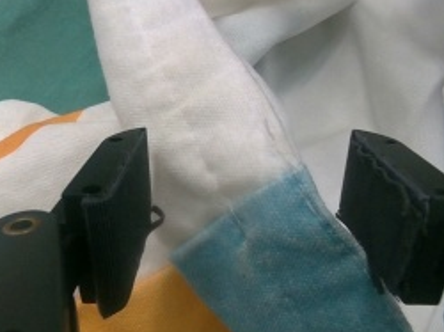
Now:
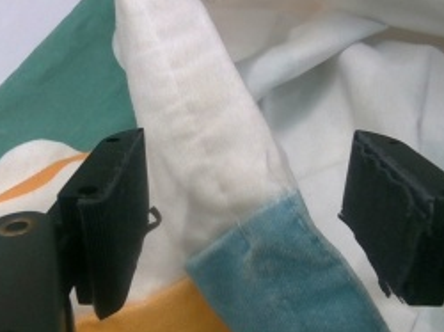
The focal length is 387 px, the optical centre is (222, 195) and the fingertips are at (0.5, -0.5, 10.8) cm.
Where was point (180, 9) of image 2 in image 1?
out of view
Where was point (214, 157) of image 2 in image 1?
[198, 130]
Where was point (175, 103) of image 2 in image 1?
[148, 68]
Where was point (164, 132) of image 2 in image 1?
[136, 102]
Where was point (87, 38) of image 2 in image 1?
out of view
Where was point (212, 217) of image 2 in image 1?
[198, 202]
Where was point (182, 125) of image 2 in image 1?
[157, 93]
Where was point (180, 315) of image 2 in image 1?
[168, 305]
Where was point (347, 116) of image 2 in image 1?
[359, 77]
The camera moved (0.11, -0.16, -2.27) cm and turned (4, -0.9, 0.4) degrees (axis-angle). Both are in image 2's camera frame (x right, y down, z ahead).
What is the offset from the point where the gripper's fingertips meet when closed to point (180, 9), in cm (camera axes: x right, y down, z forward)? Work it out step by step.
Match in image 1: out of view, so can't triangulate
Depth ≈ 14.6 cm
Right of the camera = (x - centre x) * depth / focal length = (180 - 222) * 14.6 / 387 = -1.6 cm
Down from the camera = (y - centre y) * depth / focal length = (9 - 195) * 14.6 / 387 = -7.0 cm
Offset = (right, down, depth) - fingertips = (-1.6, -7.0, 14.6) - (0.5, -0.5, 10.8) = (-2.1, -6.5, 3.8) cm
Between the fingers? no
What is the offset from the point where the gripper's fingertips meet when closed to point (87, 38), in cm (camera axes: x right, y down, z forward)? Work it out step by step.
Match in image 1: out of view, so can't triangulate
Depth ≈ 22.9 cm
Right of the camera = (x - centre x) * depth / focal length = (87 - 222) * 22.9 / 387 = -8.0 cm
Down from the camera = (y - centre y) * depth / focal length = (38 - 195) * 22.9 / 387 = -9.3 cm
Offset = (right, down, depth) - fingertips = (-8.0, -9.3, 22.9) - (0.5, -0.5, 10.8) = (-8.5, -8.8, 12.1) cm
Between the fingers? no
